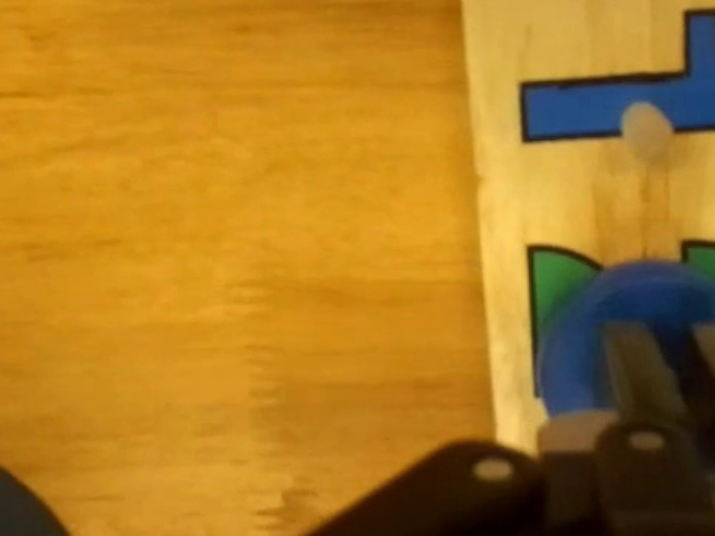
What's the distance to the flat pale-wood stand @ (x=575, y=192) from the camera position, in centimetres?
18.4 cm

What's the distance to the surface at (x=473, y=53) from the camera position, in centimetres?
18.2 cm

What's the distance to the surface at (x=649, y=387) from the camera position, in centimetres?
14.1 cm

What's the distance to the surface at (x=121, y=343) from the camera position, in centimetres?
21.3 cm

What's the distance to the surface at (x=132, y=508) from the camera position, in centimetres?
22.4 cm

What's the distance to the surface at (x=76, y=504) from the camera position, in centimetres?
22.5 cm

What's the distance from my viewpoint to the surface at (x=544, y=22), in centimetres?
17.8 cm

